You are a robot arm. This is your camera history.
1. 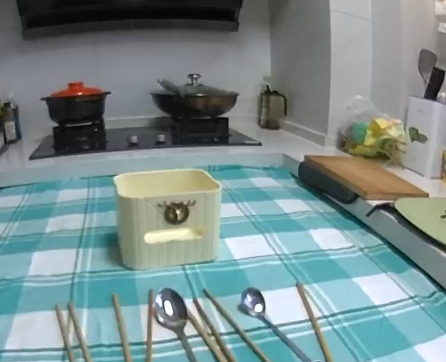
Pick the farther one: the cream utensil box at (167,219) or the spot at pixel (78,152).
The spot at pixel (78,152), I'd say.

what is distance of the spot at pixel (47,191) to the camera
About 0.868 meters.

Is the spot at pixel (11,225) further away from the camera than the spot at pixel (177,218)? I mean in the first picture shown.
yes

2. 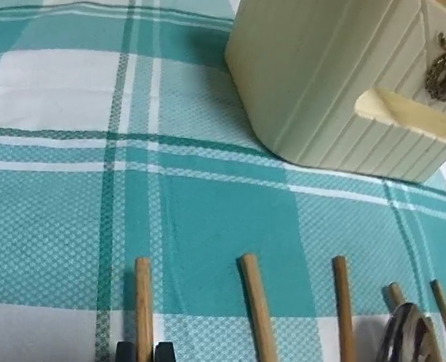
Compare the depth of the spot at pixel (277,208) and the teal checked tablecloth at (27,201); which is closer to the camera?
The teal checked tablecloth at (27,201) is the nearer one.

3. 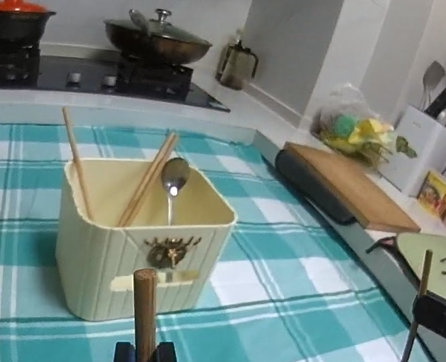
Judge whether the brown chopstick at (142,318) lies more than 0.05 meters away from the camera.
yes

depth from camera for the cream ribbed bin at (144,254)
Depth: 0.312 meters.

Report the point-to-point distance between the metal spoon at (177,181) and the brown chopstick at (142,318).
Around 0.326 meters, point to point.

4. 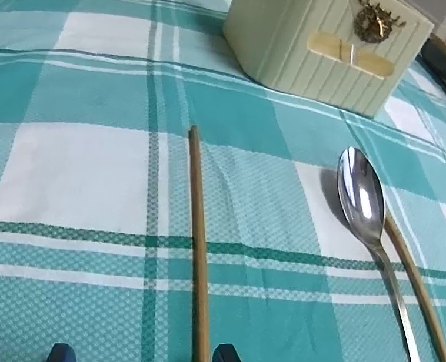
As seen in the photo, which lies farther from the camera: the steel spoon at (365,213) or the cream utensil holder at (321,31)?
The cream utensil holder is more distant.

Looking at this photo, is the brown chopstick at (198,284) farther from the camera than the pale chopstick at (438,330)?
no

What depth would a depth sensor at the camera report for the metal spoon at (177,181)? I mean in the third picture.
The camera is 0.428 meters from the metal spoon at (177,181).

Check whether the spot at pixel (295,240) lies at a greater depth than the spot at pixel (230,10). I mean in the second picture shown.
no

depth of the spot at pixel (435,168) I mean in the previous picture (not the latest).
Maybe 0.989 meters.

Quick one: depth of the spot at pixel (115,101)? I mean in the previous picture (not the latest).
The spot at pixel (115,101) sits about 0.790 meters away.

